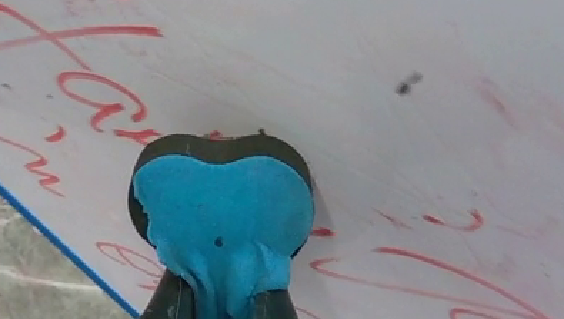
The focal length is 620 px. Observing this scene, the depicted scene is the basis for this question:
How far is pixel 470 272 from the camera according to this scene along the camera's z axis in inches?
5.64

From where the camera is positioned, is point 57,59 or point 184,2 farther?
point 57,59

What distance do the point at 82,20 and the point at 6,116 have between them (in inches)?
2.32

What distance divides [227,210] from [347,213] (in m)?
0.034

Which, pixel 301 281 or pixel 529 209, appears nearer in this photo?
pixel 529 209

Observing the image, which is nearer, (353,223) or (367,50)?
(367,50)

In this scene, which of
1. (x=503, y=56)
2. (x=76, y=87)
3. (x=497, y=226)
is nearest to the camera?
(x=503, y=56)

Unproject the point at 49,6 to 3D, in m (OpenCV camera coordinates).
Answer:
(-0.052, -0.034, 0.138)

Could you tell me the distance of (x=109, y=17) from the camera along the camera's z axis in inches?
5.17

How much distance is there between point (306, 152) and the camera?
134 millimetres

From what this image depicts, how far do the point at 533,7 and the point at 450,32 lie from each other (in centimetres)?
1.3

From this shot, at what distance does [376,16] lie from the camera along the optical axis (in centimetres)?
10.8

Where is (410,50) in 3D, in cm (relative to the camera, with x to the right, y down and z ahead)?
(2.2, -1.9, 11.0)

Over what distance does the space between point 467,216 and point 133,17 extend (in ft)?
0.266

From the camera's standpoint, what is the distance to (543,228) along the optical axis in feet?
0.421

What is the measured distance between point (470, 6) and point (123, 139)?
0.313 ft

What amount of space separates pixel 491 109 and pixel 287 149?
0.132 feet

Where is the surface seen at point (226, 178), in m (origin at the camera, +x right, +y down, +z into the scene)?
(-0.011, 0.004, 0.120)

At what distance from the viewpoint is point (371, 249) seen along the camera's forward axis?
0.150 meters

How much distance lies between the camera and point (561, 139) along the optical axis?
11.4 cm

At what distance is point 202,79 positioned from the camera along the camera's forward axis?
13.2 cm

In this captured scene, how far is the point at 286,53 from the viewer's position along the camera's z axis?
0.390 ft

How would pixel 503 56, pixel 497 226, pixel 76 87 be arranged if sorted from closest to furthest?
pixel 503 56 < pixel 497 226 < pixel 76 87
